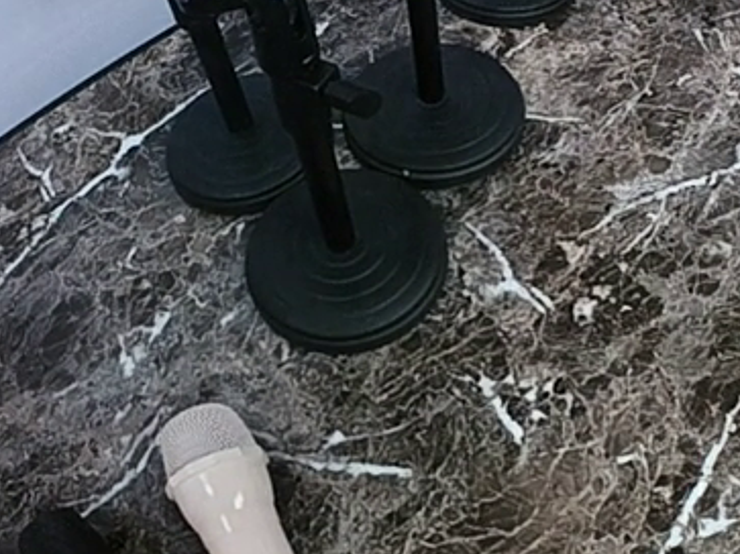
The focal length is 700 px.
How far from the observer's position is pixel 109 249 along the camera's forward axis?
16.45 inches

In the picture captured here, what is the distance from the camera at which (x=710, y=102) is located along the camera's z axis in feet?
1.354

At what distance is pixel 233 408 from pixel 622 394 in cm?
19.8

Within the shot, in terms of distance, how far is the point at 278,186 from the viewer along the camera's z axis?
408 mm

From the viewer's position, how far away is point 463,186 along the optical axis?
405mm

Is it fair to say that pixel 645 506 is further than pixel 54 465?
No

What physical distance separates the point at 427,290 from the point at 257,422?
4.33 inches

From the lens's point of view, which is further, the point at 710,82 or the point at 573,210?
the point at 710,82

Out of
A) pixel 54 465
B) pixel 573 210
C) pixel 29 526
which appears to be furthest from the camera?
pixel 573 210

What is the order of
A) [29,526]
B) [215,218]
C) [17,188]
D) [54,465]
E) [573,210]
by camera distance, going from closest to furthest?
[29,526]
[54,465]
[573,210]
[215,218]
[17,188]

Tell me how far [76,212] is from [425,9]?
0.852ft

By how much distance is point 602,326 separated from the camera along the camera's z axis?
1.145ft

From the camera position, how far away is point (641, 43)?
0.447 metres

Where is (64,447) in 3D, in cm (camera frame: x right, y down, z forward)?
(-16.8, 9.5, 35.4)

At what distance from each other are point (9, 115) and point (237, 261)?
10.55 inches

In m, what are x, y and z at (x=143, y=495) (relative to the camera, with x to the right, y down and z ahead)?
(-0.115, 0.113, 0.336)

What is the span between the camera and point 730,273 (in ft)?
1.155

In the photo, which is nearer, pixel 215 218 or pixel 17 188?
pixel 215 218

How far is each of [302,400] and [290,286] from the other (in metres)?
0.060

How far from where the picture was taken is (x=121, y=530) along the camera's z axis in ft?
1.075

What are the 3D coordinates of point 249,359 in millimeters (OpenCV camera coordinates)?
(-64, 44, 367)

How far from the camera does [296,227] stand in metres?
0.382

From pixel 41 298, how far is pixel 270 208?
15.8 centimetres
